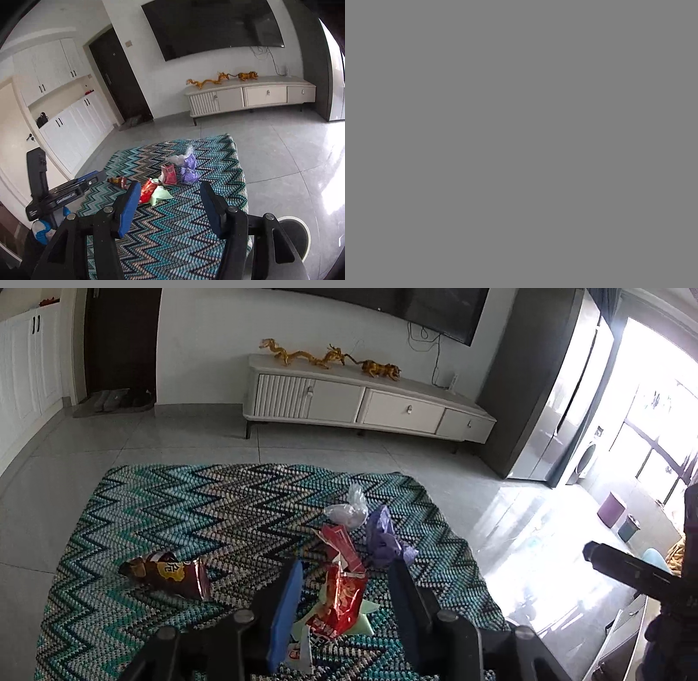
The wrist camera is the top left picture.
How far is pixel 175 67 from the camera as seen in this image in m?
1.36

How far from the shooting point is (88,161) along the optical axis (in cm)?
186.6

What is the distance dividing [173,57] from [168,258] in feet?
5.40

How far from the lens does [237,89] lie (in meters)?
1.14

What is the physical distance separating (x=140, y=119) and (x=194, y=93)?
47.98 inches

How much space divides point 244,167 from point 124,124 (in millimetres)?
2314

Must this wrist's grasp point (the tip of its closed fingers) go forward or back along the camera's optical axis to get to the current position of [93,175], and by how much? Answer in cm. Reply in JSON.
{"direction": "forward", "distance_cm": 8.0}

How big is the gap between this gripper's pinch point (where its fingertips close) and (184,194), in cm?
22.3

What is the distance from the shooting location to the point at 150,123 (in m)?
2.06

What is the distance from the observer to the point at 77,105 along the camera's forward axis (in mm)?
1765

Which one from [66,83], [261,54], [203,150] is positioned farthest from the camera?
[66,83]

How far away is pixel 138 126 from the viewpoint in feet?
7.08

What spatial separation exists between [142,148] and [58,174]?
1787mm

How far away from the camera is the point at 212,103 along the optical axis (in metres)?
1.30

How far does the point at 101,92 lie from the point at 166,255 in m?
2.75

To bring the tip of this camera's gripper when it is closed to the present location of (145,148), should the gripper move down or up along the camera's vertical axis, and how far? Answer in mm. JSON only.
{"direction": "up", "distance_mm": 41}

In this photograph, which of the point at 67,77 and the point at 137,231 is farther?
the point at 67,77

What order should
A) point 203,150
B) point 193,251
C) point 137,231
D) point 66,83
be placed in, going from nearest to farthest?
point 193,251, point 137,231, point 203,150, point 66,83

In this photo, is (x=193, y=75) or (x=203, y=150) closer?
(x=203, y=150)

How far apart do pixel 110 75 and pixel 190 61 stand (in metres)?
1.69

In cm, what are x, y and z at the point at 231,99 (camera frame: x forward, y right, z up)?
(123.1, 64.8, 53.3)

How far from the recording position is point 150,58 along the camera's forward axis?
133.6cm

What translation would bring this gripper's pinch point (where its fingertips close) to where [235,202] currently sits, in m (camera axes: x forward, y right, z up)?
(0.129, 0.146, -0.084)

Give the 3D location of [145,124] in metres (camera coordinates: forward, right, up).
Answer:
(2.093, -0.391, 0.417)

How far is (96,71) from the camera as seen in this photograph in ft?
6.53

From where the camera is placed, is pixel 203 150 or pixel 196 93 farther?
pixel 196 93

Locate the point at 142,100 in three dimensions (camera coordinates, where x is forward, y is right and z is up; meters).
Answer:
(2.358, -0.525, 0.948)
